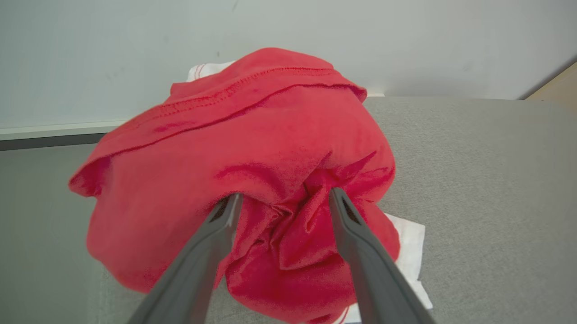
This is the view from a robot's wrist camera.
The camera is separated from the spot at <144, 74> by 406 mm.
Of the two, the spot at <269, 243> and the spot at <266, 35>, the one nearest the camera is the spot at <269, 243>.
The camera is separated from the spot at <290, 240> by 123 mm.
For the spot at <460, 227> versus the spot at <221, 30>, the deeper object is the spot at <221, 30>.
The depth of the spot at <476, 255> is 191 mm.
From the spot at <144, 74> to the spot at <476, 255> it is 551 mm.
